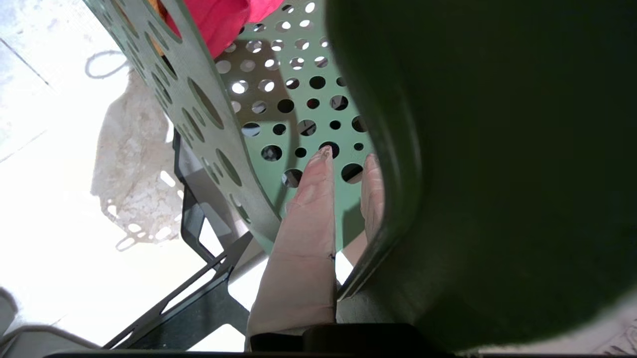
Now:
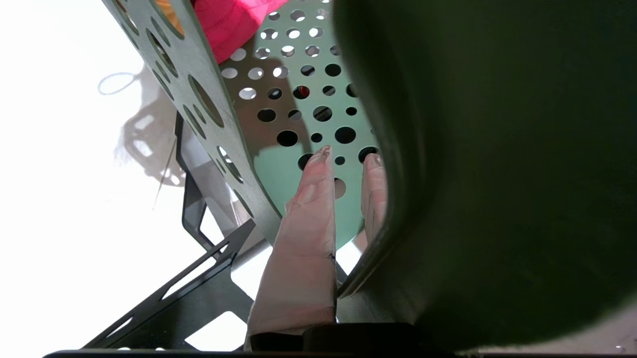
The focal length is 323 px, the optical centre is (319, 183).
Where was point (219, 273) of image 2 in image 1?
[217, 287]
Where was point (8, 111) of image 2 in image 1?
out of view
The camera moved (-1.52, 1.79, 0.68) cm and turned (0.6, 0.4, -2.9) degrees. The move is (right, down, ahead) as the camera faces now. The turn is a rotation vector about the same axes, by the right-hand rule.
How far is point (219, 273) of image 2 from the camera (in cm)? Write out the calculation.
Match in image 1: (217, 287)
Lens distortion: small
Corrected for the turn = (217, 287) rotated by (-0.6, -0.4, 2.9) degrees = (209, 286)
Shift in y = 286 - 273 = 13 px
Pixels from centre = 286 - 183 = 103 px
Depth = (focal length * move down - pixels from centre * move ahead) / shift = (323 * 1.79 - 103 * 0.68) / 13 = (578.17 - 70.04) / 13 = 508.13 / 13 = 39.1 cm
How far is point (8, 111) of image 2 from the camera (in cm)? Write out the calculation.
Match in image 1: out of view, so can't triangulate
Depth: about 62.0 cm
